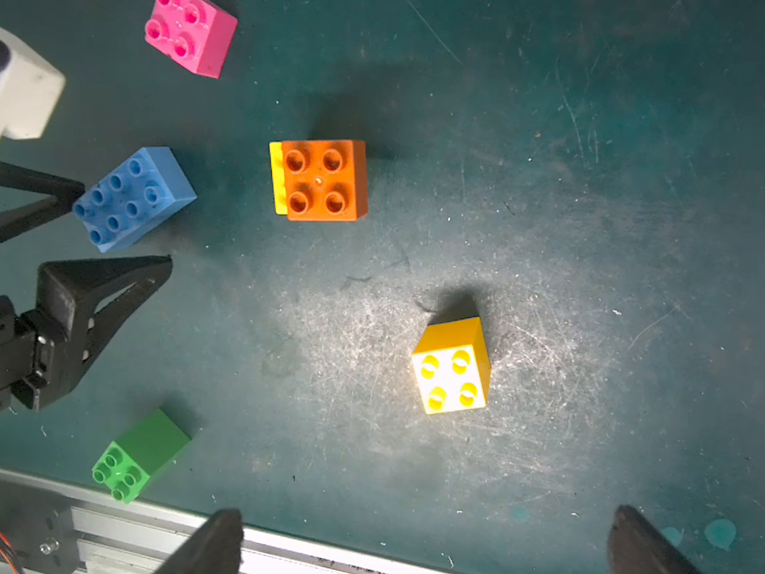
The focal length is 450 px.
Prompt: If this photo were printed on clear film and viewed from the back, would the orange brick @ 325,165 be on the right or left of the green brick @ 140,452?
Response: left

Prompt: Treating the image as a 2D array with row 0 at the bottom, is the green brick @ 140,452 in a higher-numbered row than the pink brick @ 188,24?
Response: no

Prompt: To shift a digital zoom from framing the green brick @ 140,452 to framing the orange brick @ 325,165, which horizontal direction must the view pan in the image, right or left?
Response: right

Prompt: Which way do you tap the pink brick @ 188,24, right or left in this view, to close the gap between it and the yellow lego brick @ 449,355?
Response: right

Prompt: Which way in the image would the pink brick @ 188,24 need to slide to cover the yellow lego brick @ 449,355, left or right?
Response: right

